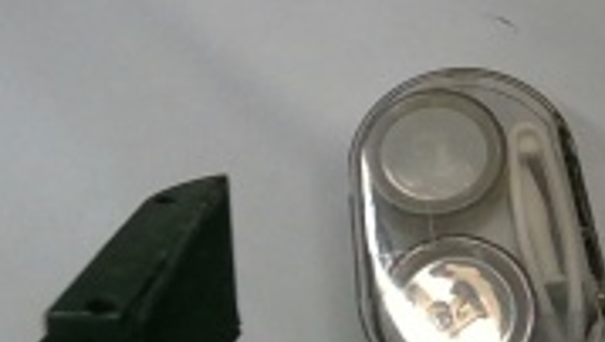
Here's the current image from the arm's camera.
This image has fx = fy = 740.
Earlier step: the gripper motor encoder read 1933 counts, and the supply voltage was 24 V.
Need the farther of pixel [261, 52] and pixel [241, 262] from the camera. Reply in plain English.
pixel [261, 52]
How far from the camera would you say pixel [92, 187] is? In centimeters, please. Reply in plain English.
It's about 15.7 centimetres away.
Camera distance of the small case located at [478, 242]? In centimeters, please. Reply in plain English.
Around 11.9 centimetres.
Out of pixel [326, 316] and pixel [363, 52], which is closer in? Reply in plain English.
Pixel [326, 316] sits closer.
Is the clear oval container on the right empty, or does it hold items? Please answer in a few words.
It holds items.
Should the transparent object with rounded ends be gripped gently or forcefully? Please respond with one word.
Gently
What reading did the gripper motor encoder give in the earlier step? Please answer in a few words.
1933 counts
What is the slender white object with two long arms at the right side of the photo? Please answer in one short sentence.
It is a pair of tweezers.
